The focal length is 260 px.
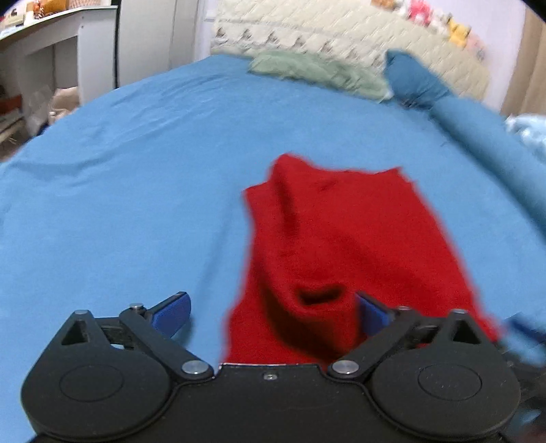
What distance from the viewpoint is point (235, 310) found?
6.98 inches

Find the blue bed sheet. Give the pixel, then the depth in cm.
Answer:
[136,204], 24.0 cm

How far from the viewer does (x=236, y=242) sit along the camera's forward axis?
0.750ft

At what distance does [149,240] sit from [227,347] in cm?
11.9

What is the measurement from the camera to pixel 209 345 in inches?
6.20

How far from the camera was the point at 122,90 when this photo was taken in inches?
19.52

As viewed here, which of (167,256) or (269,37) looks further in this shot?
(269,37)

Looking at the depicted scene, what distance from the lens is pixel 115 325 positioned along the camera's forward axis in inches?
3.34

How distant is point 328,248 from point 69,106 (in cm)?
92.5

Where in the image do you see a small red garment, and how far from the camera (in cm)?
(342, 246), 21.1 cm

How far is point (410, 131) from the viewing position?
0.70 meters

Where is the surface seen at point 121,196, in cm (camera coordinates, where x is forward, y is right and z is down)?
(24.5, -16.3, -4.7)

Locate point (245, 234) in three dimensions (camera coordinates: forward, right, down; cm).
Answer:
(23.8, -2.3, -0.3)

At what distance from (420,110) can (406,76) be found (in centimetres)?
21.5

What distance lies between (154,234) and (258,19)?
1508 millimetres

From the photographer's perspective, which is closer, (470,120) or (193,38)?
(470,120)

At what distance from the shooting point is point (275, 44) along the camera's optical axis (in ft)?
3.74

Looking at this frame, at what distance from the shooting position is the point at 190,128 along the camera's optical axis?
1.279ft
